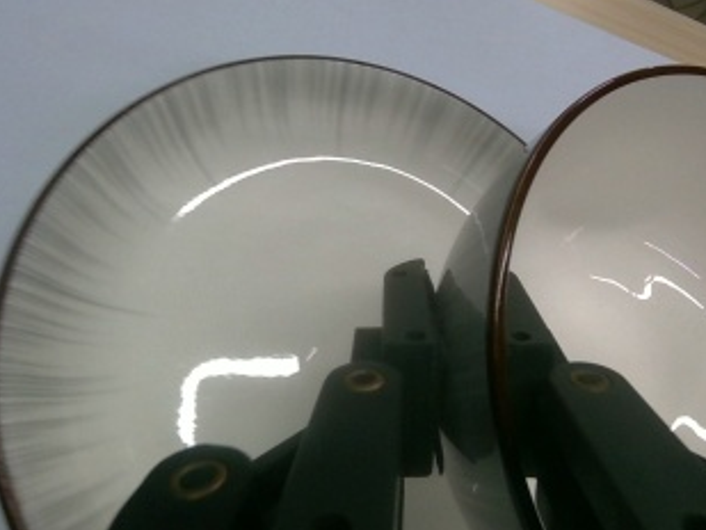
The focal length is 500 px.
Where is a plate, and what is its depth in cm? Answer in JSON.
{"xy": [295, 172], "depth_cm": 17.0}
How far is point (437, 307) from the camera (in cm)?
9.4
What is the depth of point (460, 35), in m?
0.25
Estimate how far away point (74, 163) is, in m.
0.12
